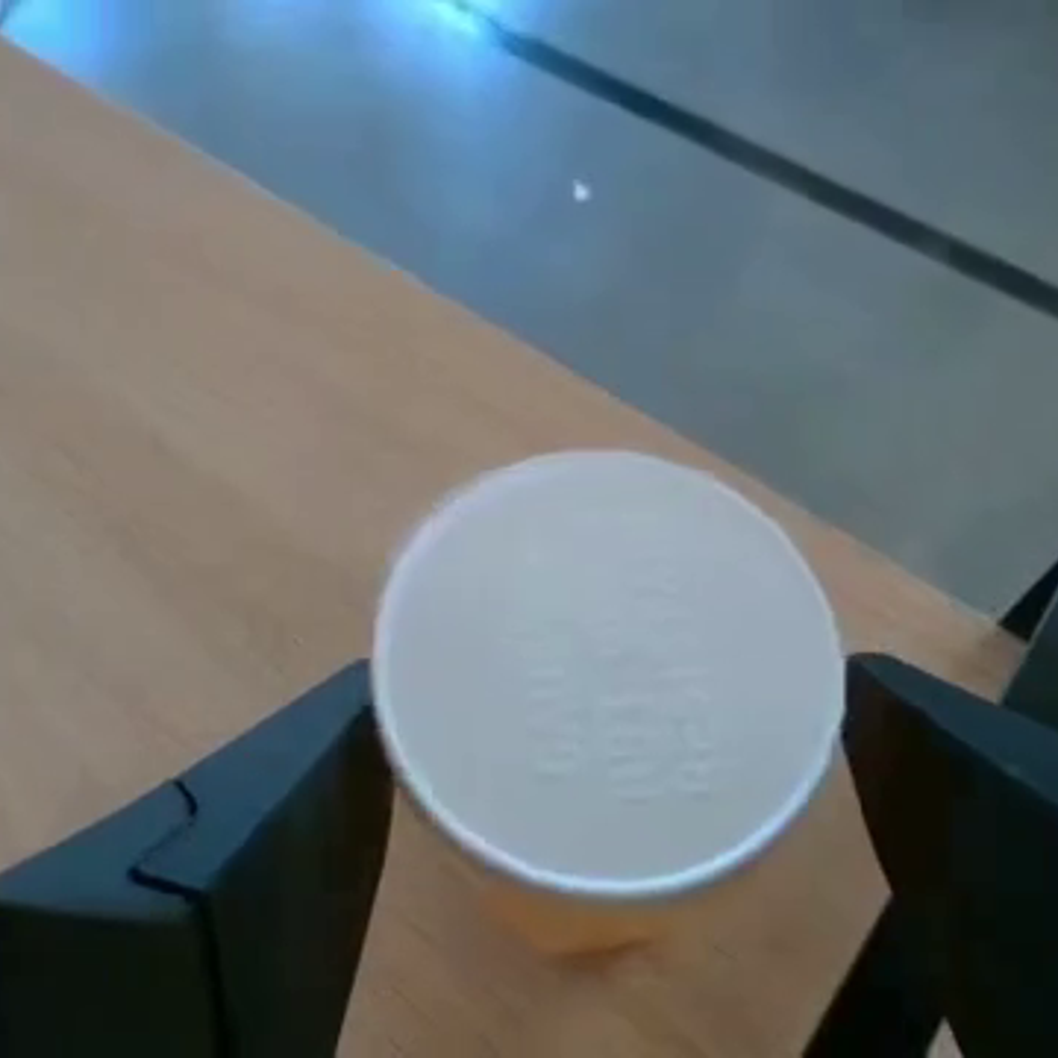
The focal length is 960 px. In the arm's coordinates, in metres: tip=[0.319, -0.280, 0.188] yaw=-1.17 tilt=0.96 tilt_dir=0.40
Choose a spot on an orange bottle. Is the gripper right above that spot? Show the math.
Orange bottle: pixel (609, 706)
Spot straight below the gripper: (639, 693)
Offset right in the picture: about -0.005 m
Offset up in the picture: about -0.012 m
Picture right, in the arm's axes = (cos(yaw), sin(yaw)) = (cos(-1.17), sin(-1.17)) = (0.390, -0.921)
Picture up, in the arm's axes = (-sin(yaw), cos(yaw)) = (0.921, 0.390)
Move = offset right * picture right + offset up * picture up = -0.005 * (0.390, -0.921) + (-0.012) * (0.921, 0.390) = (-0.013, 0.000) m
Target = tip + move = (0.319, -0.280) + (-0.013, 0.000) = (0.306, -0.280) m
Distance to move = sqrt((-0.013)^2 + 0.000^2) = 0.013 m
Lined up (within 0.02 m)? 0.013 < 0.02, so yes
